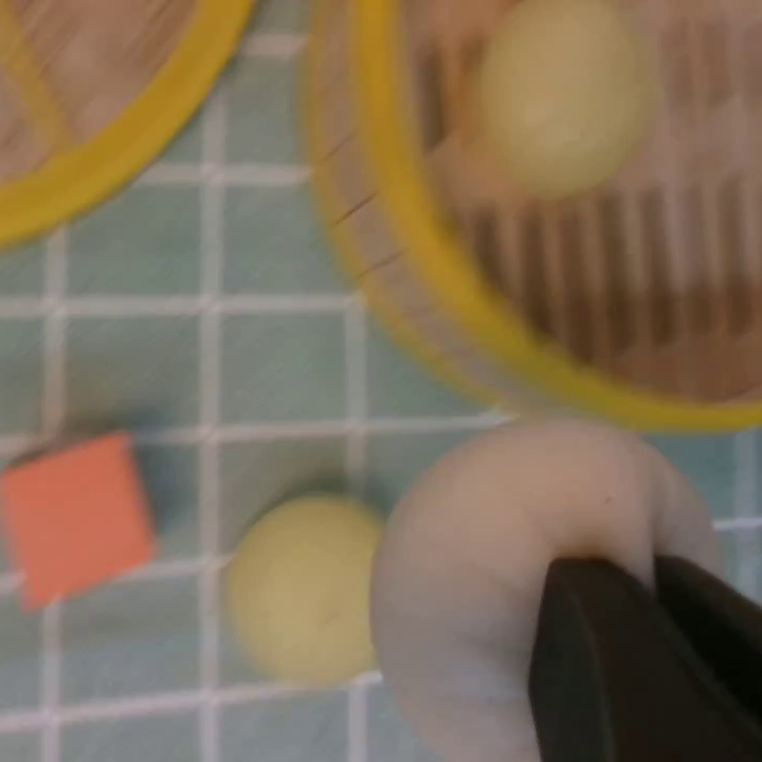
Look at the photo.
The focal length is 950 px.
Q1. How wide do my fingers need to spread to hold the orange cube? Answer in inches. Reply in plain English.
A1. The real width of the orange cube is roughly 1.5 in.

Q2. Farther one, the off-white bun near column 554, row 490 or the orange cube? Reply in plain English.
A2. Looking at the off-white bun near column 554, row 490 and the orange cube, the one further back is the orange cube.

